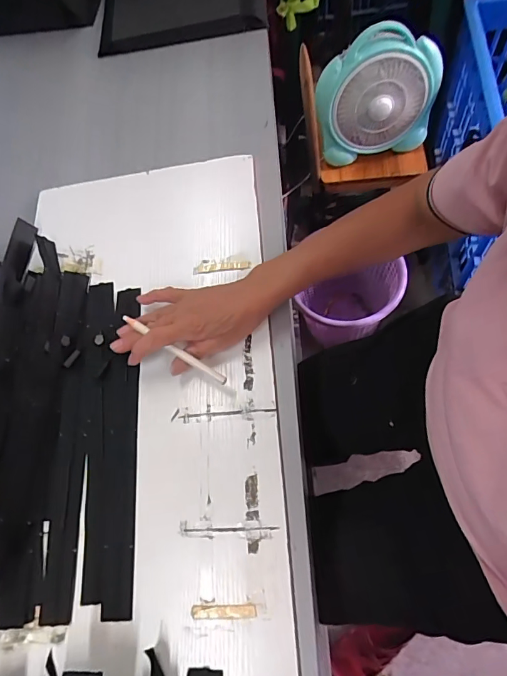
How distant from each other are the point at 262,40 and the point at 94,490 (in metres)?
0.77

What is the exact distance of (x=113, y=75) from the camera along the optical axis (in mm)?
839

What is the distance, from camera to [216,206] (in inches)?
26.93

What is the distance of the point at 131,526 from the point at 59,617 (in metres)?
0.10

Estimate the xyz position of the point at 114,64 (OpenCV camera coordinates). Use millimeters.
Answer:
(-254, -500, 799)

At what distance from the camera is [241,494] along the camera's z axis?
1.430ft

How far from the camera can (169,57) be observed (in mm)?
775

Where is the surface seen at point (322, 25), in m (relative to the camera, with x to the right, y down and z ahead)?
(0.249, -1.137, 1.589)

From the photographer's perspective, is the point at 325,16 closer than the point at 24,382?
No

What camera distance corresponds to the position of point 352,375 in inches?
22.21

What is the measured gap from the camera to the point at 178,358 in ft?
1.55

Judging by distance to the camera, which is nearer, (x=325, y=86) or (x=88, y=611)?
(x=88, y=611)

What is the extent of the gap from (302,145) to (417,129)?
47.2cm

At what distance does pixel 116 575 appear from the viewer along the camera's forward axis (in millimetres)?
421

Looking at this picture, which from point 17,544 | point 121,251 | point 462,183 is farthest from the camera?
point 121,251

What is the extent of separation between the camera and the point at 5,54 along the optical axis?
865 millimetres

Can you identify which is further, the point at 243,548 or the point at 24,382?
the point at 24,382

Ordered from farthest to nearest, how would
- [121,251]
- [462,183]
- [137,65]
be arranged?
[137,65]
[121,251]
[462,183]

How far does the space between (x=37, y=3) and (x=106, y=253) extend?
45.8 cm

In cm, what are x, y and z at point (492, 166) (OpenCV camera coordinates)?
(18.8, -13.5, 34.4)

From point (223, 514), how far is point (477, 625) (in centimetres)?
30.5

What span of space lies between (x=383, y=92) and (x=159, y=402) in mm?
729

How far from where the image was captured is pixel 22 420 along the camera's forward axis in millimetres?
471
